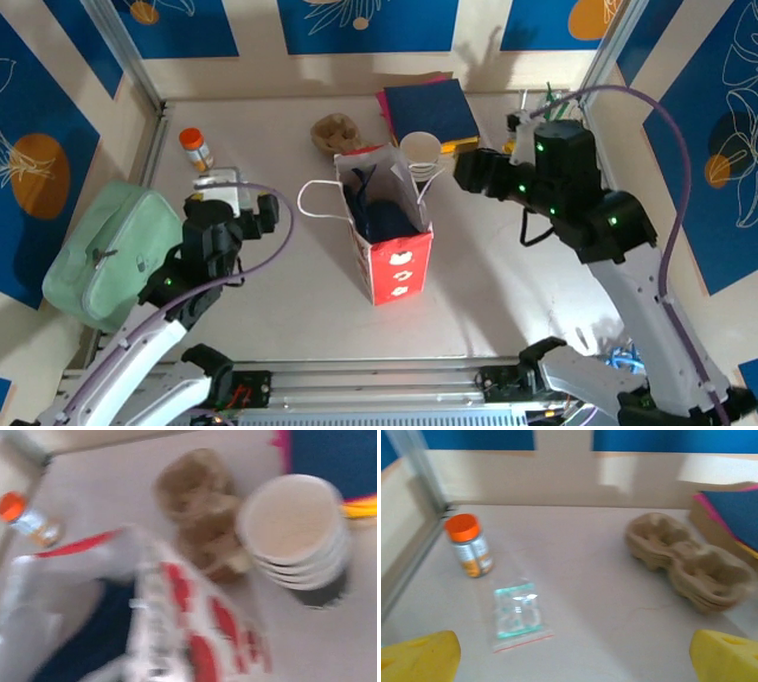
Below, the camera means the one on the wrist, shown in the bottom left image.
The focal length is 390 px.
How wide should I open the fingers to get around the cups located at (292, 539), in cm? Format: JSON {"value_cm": 8.9}
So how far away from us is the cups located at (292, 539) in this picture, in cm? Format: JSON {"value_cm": 33.4}
